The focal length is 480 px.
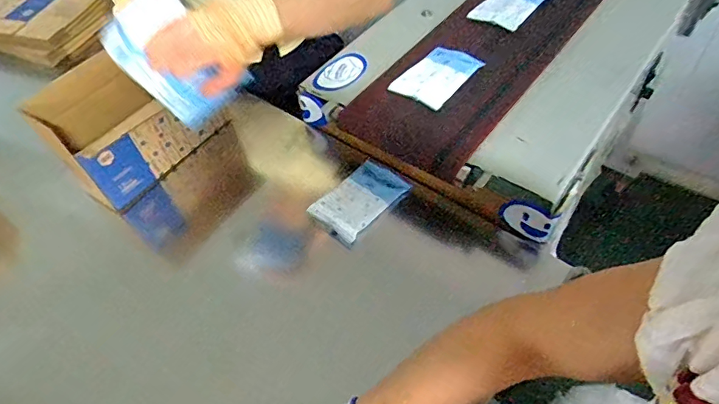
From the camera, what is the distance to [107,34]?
1.759 feet

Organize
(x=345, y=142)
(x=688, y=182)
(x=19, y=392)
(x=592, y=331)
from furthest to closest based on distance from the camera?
(x=688, y=182) → (x=19, y=392) → (x=345, y=142) → (x=592, y=331)

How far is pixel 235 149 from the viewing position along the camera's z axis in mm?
870

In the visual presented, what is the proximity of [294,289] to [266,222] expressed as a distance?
0.526 feet

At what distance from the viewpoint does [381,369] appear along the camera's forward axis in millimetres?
1029

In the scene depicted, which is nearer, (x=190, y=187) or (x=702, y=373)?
(x=702, y=373)

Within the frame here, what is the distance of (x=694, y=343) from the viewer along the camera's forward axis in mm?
253

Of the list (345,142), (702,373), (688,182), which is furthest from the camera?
(688,182)

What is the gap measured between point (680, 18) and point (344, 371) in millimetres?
1271

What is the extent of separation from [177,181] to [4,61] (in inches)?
22.96

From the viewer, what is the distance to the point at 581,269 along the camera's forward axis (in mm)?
635

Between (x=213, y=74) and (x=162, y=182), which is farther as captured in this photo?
(x=162, y=182)

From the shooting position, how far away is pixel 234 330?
103.0 centimetres

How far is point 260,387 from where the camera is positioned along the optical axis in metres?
1.05

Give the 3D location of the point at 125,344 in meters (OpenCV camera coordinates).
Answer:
(-0.490, 0.298, 1.003)

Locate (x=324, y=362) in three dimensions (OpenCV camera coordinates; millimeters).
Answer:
(-76, 351, 1045)

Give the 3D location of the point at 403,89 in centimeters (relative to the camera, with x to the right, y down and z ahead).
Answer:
(6.7, -17.2, 72.9)

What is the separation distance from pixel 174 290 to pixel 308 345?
0.30 meters

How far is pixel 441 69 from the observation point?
74.4 centimetres

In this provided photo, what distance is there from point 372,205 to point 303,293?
40.2 centimetres

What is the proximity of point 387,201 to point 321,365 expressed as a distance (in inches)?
20.20

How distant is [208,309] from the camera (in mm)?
1016

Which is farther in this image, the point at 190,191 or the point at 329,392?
the point at 329,392
